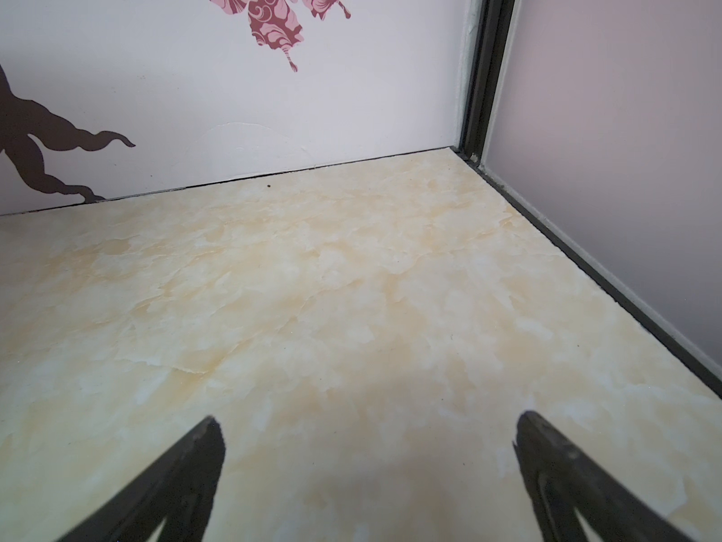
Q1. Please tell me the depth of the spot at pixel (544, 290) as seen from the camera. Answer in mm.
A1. 250 millimeters

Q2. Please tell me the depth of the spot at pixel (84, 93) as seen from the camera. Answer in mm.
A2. 366 millimeters

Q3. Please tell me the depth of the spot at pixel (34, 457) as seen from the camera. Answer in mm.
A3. 187 millimeters

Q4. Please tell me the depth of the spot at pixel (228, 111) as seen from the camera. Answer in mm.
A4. 410 millimeters

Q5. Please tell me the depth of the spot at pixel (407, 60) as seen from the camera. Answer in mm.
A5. 420 millimeters

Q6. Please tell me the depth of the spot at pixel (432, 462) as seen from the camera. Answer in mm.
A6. 172 millimeters

